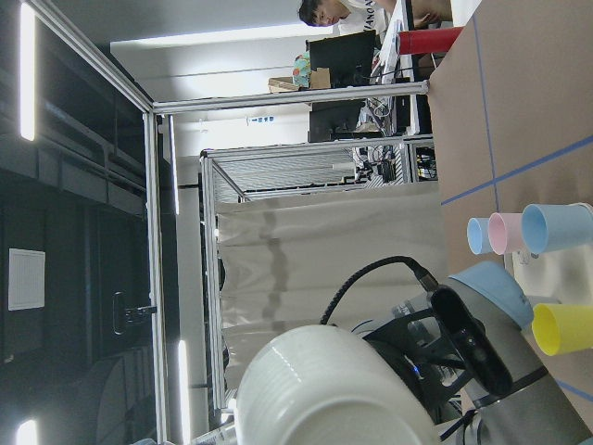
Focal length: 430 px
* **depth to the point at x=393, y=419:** 22.8 cm
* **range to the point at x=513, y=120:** 85.6 cm
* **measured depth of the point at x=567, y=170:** 69.6 cm
